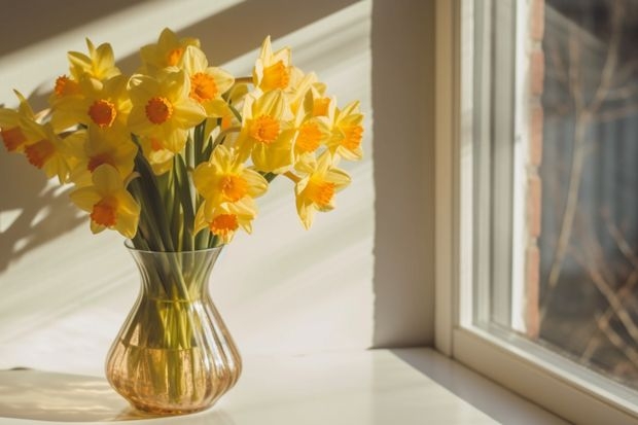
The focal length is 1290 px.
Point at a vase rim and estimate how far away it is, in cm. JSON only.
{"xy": [170, 252], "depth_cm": 139.3}
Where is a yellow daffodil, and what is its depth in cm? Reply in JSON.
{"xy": [164, 108], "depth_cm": 131.0}
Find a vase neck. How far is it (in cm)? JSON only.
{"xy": [176, 273], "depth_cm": 140.0}
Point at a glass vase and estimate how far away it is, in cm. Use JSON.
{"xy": [174, 337], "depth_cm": 139.3}
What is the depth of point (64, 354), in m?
1.606
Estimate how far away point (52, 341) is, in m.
1.603
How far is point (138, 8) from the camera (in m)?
1.589
